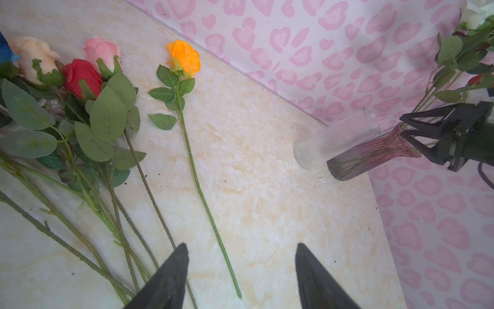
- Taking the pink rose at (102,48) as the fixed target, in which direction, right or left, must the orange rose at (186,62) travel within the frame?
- left
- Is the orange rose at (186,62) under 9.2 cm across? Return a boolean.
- true
